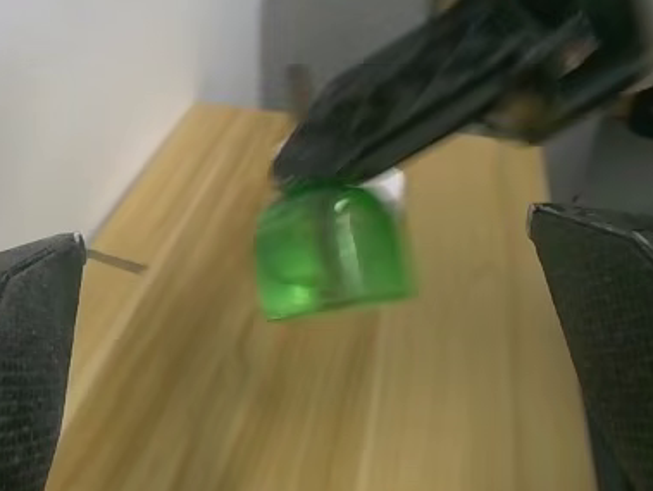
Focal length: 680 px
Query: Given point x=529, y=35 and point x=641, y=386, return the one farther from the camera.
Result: point x=529, y=35
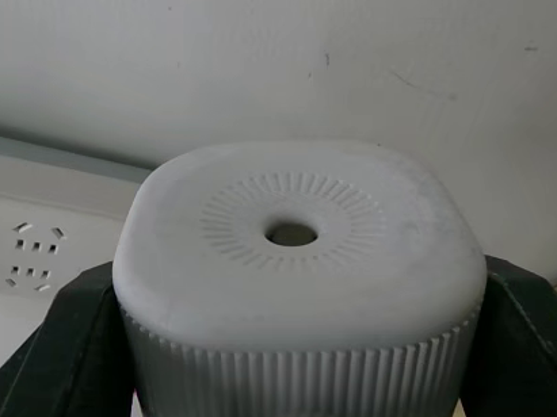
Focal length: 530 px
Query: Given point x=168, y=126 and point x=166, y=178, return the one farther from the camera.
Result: point x=168, y=126
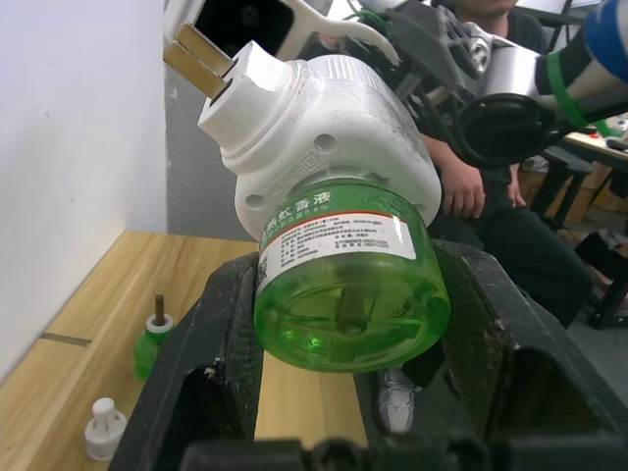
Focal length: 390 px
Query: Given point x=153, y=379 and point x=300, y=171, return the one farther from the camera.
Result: point x=300, y=171
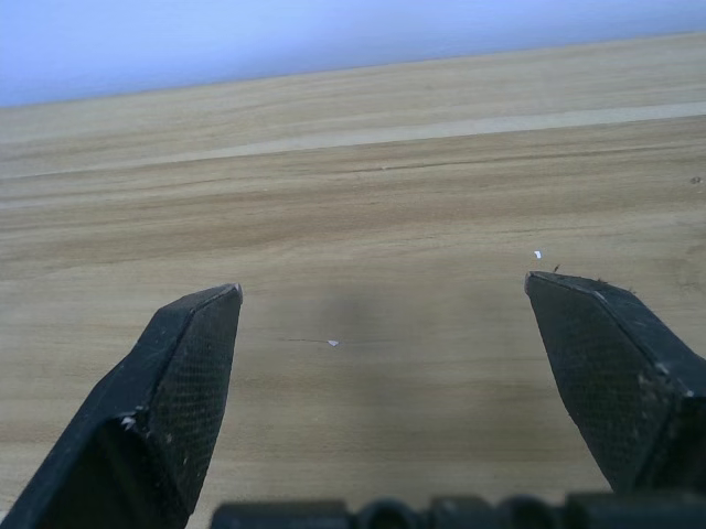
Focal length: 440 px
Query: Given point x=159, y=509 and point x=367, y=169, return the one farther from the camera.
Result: point x=367, y=169
